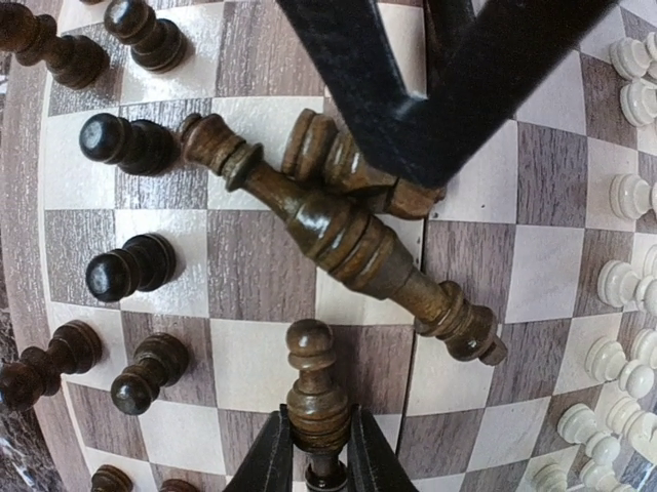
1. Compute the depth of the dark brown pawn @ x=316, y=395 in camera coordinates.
7.9 centimetres
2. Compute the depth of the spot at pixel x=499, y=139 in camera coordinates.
8.9 centimetres
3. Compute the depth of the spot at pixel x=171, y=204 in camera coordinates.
9.0 centimetres
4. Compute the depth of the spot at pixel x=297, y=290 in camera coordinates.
9.4 centimetres
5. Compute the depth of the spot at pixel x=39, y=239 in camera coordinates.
9.1 centimetres
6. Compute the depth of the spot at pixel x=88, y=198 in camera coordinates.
9.0 centimetres
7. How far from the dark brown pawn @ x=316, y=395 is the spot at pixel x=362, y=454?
1.8 centimetres
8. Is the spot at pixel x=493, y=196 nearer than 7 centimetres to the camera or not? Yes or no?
No
